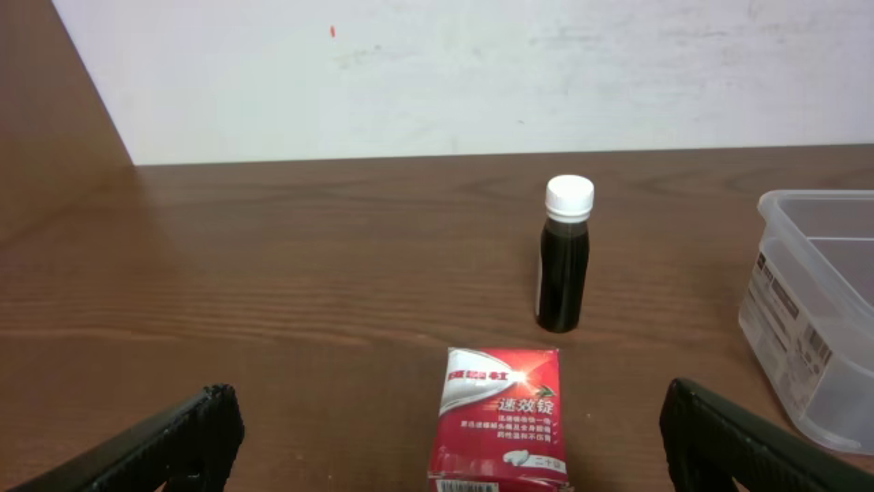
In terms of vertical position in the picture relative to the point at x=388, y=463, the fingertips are further up.
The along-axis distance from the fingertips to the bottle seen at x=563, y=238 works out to 19 cm.
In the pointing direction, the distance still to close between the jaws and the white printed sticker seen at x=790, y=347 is 13 cm.
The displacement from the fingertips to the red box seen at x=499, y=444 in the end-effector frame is 3 cm to the right, 9 cm down and 7 cm forward.
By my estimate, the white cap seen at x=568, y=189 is 27 cm from the camera.
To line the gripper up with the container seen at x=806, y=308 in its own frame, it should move 19 cm to the right and 6 cm down.
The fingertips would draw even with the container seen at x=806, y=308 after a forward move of 12 cm.
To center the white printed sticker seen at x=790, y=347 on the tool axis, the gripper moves 20 cm to the right and 9 cm down.
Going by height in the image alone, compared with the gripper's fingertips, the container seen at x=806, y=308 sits higher.
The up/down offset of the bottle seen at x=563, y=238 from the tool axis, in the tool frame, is 5 cm down.
